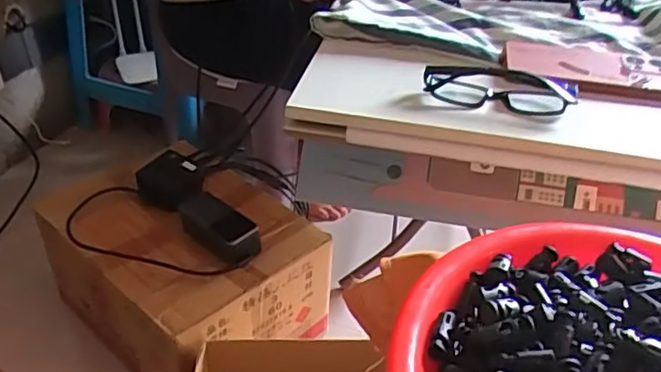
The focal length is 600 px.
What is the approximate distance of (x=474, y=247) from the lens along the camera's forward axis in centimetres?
38.2

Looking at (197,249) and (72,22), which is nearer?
(197,249)

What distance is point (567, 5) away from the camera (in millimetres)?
780

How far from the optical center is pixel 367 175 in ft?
2.074

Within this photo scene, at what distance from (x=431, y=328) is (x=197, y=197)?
1.979 ft

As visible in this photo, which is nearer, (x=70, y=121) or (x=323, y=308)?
(x=323, y=308)

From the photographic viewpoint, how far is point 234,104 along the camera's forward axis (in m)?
1.049

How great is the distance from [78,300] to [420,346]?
73.0 centimetres

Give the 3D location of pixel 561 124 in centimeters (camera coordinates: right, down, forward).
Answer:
(20.7, -5.5, 54.0)

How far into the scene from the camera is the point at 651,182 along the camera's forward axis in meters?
0.512

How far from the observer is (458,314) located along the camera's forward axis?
33.5cm

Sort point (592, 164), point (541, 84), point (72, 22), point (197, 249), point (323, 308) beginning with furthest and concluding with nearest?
point (72, 22) → point (323, 308) → point (197, 249) → point (541, 84) → point (592, 164)

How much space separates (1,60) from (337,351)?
3.145ft

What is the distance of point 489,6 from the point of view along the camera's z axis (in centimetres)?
76.6

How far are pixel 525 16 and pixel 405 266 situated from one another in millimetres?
462

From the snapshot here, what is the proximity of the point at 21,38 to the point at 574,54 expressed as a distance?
109.8cm

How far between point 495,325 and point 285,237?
23.24 inches

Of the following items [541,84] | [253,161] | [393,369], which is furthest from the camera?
[253,161]

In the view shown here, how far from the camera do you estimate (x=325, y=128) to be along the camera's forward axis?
535mm

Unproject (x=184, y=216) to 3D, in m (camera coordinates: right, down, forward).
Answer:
(-0.211, 0.043, 0.857)

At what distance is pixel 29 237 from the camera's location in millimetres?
1156

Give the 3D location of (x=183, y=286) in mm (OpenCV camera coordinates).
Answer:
(-194, 132, 784)
